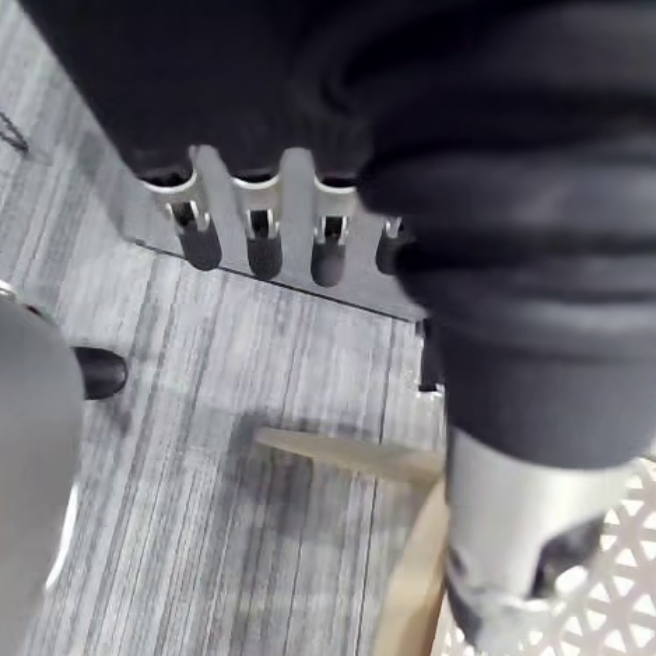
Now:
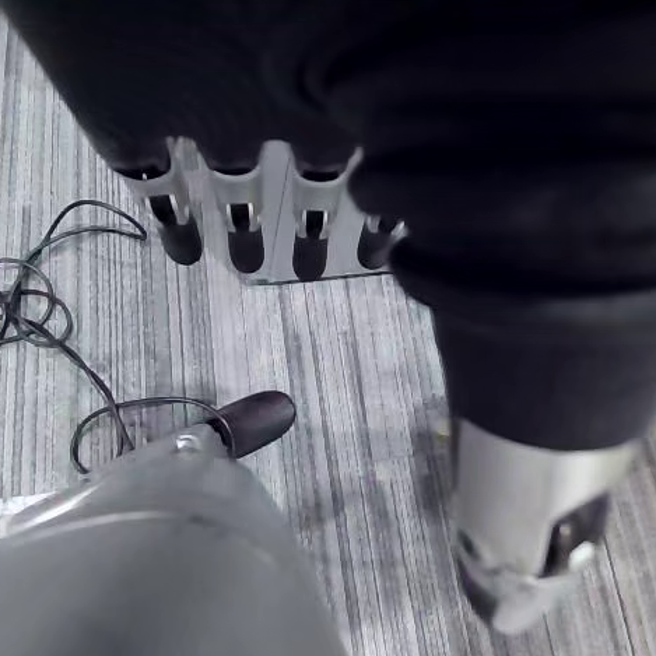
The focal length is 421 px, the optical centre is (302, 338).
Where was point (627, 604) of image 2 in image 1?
[364, 633]
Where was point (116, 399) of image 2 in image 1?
out of view
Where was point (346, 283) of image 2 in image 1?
[225, 275]
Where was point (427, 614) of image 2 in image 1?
[180, 601]
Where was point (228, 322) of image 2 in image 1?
[88, 268]
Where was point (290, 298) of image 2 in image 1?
[163, 269]
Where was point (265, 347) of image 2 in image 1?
[117, 307]
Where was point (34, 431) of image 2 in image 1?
out of view
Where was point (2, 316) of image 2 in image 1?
out of view
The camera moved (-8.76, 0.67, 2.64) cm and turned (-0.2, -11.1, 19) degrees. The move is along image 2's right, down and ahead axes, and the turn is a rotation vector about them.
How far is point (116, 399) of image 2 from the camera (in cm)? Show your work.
Match in image 1: out of view, so can't triangulate
Depth by eye ~ 56.5 cm
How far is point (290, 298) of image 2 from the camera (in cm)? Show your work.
Match in image 1: (163, 269)
Lens distortion: small
Corrected for the turn = (163, 269) rotated by (0.2, 11.1, -19) degrees = (233, 305)
Shift in x = 233 - 290 = -57 px
Pixels from centre = 233 - 302 = -69 px
Depth = (focal length * move right - pixels from centre * move ahead) / shift = (421 * (-8.76) - (-69) * 2.64) / (-57) = (-3687.96 - (-182.16)) / (-57) = -3505.8 / (-57) = 61.5 cm
